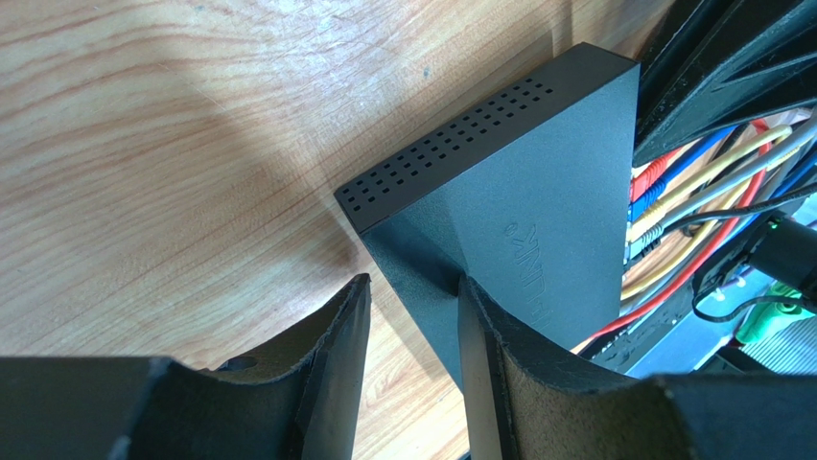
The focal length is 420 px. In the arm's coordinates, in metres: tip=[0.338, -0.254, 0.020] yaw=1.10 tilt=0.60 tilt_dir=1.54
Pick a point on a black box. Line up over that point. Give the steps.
Black box: at (492, 203)
Where the gripper would land: (412, 284)
Error right in the picture: about 0.024 m
Error up in the picture: about 0.032 m
Picture right, in the arm's axes = (cos(yaw), sin(yaw)) = (cos(1.10), sin(1.10)) = (0.454, 0.891)
Picture up, in the arm's axes = (-sin(yaw), cos(yaw)) = (-0.891, 0.454)
Move = error right * picture right + error up * picture up = 0.024 * (0.454, 0.891) + 0.032 * (-0.891, 0.454) = (-0.018, 0.036) m
Target = tip + move = (0.338, -0.254) + (-0.018, 0.036) = (0.320, -0.218) m
Length of the move = sqrt((-0.018)^2 + 0.036^2) = 0.040 m
Lined up to begin with (within 0.02 m)? 0.040 >= 0.02, so no
